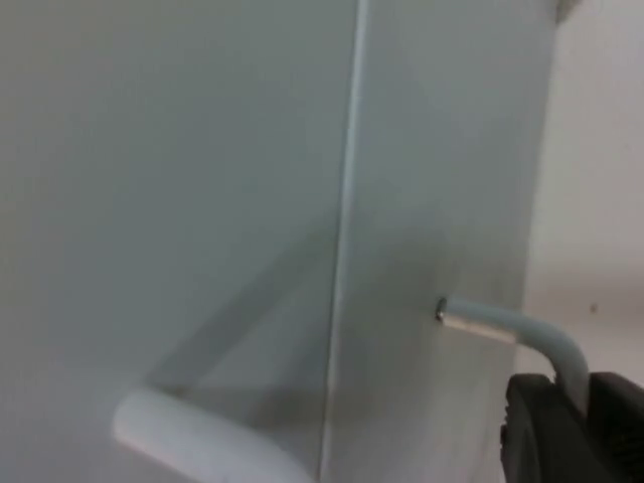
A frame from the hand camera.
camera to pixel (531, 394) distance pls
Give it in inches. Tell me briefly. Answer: The camera is 4.3 inches from pixel (531, 394).
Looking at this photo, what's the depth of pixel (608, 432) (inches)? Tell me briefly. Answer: I'd estimate 4.4 inches.
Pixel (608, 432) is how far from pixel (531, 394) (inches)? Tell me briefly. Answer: It's about 0.6 inches.
